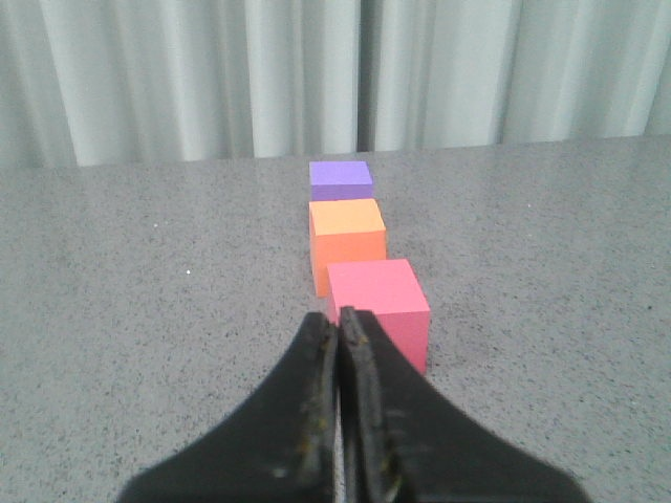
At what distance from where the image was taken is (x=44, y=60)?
2.121 ft

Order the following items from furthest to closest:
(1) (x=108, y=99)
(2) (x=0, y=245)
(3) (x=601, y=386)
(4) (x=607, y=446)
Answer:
1. (1) (x=108, y=99)
2. (2) (x=0, y=245)
3. (3) (x=601, y=386)
4. (4) (x=607, y=446)

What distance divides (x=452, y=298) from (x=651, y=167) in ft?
1.422

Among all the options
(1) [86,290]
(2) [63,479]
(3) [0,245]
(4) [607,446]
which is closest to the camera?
(2) [63,479]

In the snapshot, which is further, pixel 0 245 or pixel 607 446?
pixel 0 245

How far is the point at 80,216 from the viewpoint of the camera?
564 mm

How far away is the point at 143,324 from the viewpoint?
406 millimetres

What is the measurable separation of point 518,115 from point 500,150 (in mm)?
85

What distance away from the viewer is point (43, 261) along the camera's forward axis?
48.5 centimetres

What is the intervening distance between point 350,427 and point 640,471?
0.927 feet

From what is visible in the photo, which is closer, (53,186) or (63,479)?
(63,479)

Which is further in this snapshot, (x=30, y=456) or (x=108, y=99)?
(x=108, y=99)

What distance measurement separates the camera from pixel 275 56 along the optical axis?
2.189 ft

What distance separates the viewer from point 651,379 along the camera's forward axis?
1.171 feet

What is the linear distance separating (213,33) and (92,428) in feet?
1.664

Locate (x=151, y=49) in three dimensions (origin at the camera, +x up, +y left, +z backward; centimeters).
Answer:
(22.7, 23.5, -65.9)

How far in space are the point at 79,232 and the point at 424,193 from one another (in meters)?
0.384

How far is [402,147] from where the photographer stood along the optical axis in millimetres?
761

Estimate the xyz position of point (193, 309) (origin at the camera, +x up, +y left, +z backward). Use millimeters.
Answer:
(-67, 117, -422)

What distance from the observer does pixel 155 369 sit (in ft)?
1.190

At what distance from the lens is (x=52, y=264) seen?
0.480 m

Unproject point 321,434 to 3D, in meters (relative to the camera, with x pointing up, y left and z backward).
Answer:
(-0.027, 0.002, -0.069)

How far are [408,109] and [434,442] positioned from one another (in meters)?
0.718
